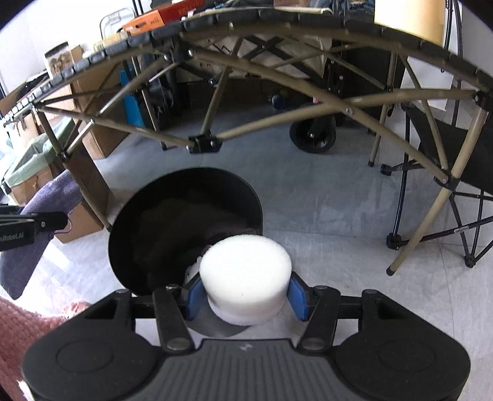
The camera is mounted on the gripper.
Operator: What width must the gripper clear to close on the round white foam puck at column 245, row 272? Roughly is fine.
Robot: 5 cm
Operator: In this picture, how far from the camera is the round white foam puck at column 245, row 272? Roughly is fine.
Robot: 12 cm
